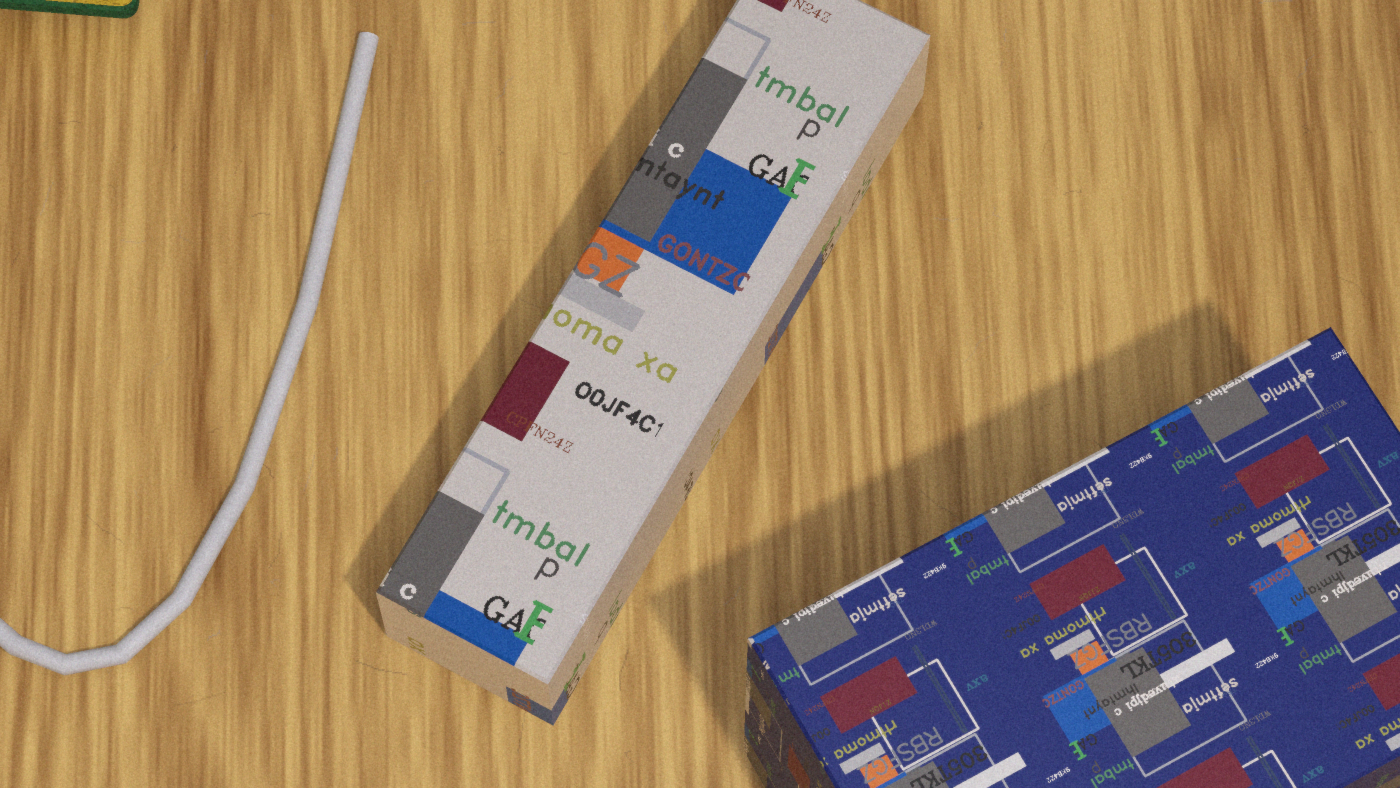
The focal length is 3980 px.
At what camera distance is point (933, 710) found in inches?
32.93

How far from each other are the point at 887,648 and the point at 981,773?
33 millimetres

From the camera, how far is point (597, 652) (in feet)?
3.070

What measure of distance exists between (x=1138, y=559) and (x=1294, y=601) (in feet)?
0.112

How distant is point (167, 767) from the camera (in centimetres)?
92.6

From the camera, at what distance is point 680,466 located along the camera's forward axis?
920 millimetres

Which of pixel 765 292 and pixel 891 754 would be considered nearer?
pixel 891 754

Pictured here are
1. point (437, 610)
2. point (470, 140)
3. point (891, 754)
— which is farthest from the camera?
point (470, 140)

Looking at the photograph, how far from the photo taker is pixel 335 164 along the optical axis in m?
0.974

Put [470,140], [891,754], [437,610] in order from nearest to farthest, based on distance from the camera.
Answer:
[891,754], [437,610], [470,140]

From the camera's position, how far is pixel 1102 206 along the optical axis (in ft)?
3.201

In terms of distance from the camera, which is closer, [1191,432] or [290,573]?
[1191,432]

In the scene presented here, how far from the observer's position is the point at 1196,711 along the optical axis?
83.6 cm

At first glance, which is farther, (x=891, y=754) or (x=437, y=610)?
(x=437, y=610)

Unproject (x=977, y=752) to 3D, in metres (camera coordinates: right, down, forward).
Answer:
(0.058, 0.075, 0.833)

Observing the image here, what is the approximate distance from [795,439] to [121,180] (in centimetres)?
17.9

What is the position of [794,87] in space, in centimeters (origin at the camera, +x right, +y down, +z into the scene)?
(2.3, -7.3, 94.8)

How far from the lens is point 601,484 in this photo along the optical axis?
912 millimetres

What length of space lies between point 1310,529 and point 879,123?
160mm

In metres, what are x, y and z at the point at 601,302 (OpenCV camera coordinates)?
(-0.023, -0.021, 0.928)

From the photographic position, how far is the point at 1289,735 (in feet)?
2.737

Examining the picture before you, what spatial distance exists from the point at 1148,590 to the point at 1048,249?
14.8 cm

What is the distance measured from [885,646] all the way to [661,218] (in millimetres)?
142
